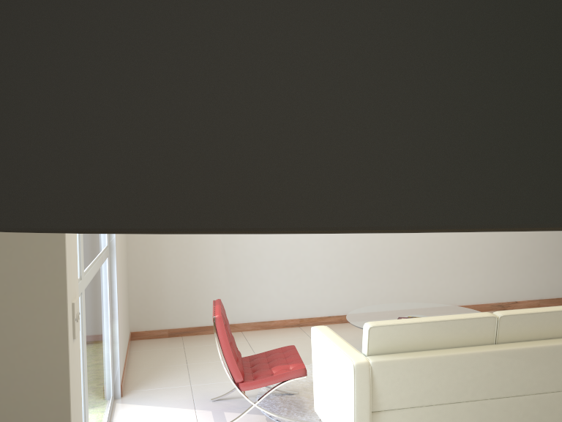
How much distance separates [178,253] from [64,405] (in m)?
5.85

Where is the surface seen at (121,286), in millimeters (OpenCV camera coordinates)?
(-1475, 690, 6022)

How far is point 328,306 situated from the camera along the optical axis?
8.00m

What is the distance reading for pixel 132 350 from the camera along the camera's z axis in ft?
23.3

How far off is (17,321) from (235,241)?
5978 millimetres

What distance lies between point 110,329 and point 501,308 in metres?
5.20

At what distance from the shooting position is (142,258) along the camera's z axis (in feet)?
24.8

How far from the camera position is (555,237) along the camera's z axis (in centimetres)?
856

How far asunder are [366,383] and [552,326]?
119 cm

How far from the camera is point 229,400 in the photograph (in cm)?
533

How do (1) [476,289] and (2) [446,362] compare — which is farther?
(1) [476,289]

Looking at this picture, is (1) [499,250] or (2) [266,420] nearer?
(2) [266,420]

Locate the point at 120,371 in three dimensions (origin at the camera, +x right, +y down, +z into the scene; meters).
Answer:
(-1.35, 1.34, 5.53)

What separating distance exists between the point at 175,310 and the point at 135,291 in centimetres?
51

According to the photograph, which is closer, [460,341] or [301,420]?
[460,341]

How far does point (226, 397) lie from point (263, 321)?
8.01 ft

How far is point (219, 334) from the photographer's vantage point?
4649mm

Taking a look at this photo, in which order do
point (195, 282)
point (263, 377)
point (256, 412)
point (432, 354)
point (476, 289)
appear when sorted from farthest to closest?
point (476, 289), point (195, 282), point (256, 412), point (263, 377), point (432, 354)

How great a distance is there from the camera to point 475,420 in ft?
12.5

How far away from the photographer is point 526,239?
27.8 feet

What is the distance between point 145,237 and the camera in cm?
755

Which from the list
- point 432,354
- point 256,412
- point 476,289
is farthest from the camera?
point 476,289

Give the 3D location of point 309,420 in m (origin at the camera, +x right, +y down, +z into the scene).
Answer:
(0.21, 1.50, 4.79)
